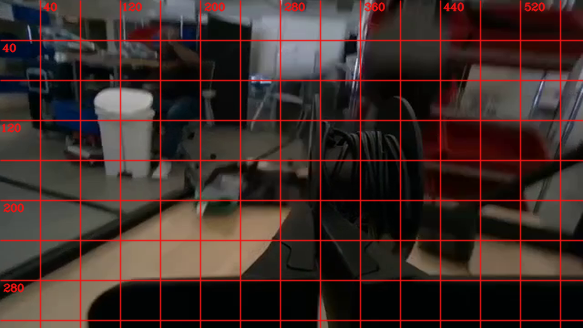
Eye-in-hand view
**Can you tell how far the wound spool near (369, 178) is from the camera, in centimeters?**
11.9cm.

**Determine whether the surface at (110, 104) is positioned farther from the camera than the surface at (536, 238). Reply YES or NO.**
YES.

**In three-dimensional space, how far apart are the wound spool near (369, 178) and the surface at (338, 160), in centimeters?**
1.4cm.

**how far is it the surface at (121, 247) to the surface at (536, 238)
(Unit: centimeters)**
71.0cm.

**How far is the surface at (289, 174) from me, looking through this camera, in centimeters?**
67.3cm.

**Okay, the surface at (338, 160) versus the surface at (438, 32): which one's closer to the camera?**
The surface at (338, 160).

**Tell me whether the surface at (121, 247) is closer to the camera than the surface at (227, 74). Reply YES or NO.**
YES.

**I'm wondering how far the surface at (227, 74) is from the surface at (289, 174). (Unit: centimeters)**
372.3cm.

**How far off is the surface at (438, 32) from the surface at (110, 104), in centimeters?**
272.2cm.

